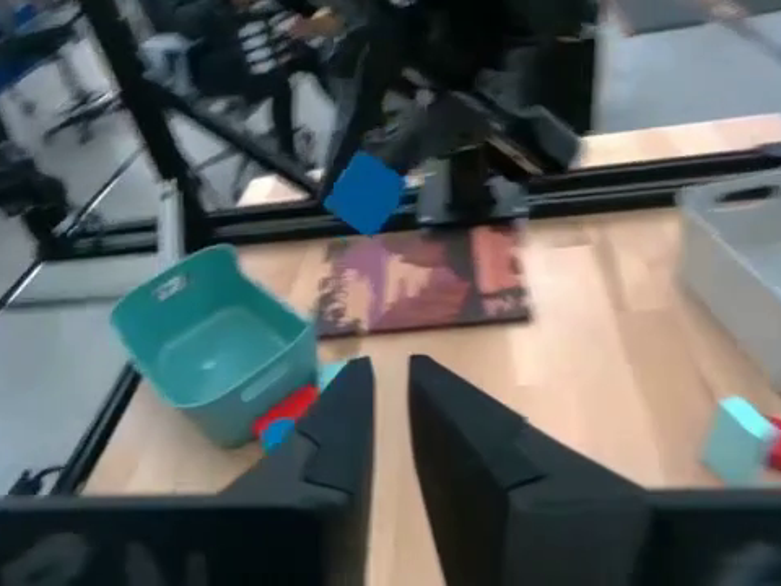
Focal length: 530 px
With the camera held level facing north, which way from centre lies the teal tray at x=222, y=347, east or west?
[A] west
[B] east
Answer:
[A] west
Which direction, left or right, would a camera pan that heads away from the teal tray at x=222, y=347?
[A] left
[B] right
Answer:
[B] right
